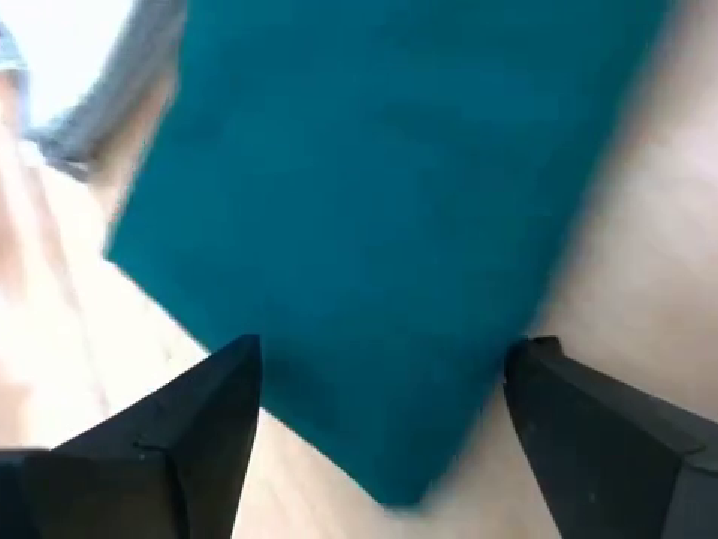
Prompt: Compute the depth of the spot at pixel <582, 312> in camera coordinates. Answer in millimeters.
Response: 97 mm

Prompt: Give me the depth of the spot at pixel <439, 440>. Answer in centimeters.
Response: 11.3 cm

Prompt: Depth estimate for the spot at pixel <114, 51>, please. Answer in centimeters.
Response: 17.7 cm

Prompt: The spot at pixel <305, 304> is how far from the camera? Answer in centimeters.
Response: 12.7 cm

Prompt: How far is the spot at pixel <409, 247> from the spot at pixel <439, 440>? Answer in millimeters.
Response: 45 mm

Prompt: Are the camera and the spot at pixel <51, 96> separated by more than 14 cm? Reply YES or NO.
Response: YES

